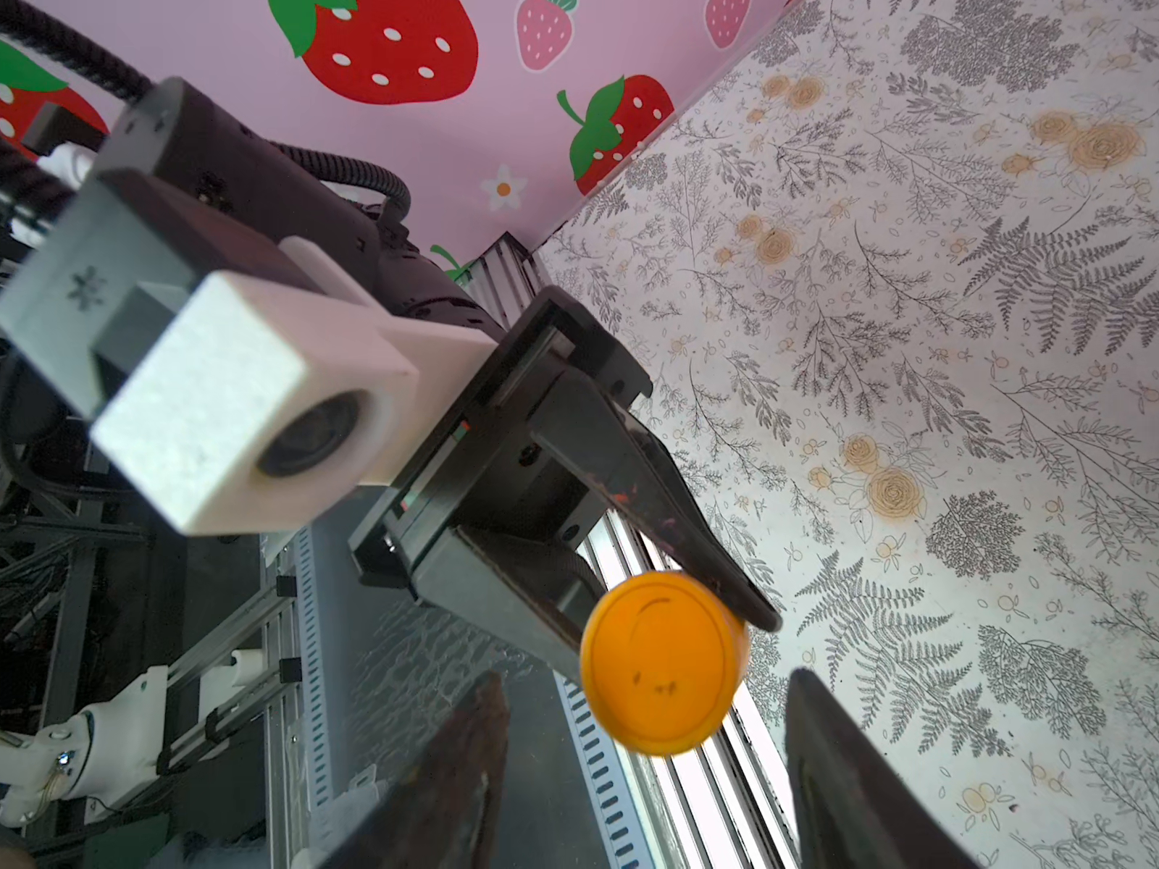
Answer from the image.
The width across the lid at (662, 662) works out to 1.3 inches.
